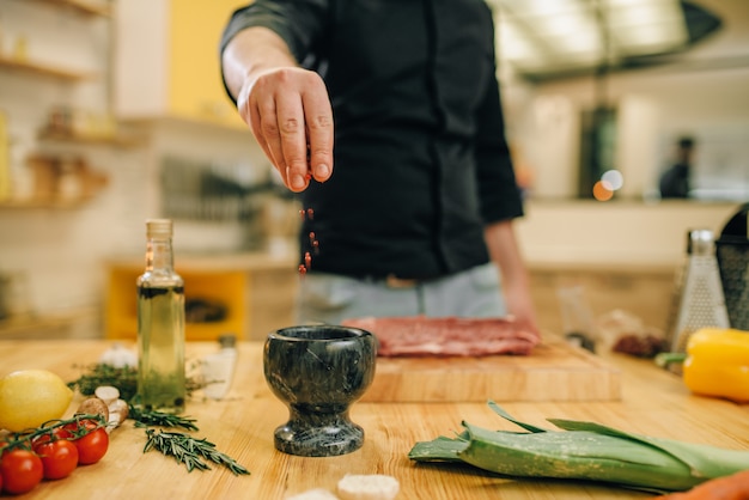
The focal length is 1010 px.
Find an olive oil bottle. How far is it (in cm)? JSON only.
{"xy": [159, 324], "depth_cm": 114.3}
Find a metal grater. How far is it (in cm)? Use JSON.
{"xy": [699, 291], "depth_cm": 144.0}
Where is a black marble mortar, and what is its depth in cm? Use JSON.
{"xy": [320, 385], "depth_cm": 101.1}
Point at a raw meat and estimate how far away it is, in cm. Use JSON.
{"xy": [448, 335], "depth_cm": 138.2}
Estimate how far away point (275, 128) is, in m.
1.066
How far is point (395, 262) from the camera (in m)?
1.555
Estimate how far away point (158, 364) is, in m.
1.144
